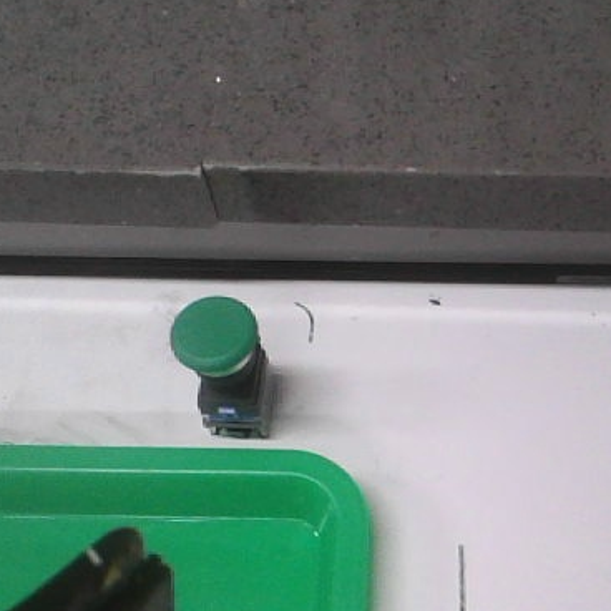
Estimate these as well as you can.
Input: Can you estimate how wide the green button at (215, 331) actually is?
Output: About 3.7 centimetres across.
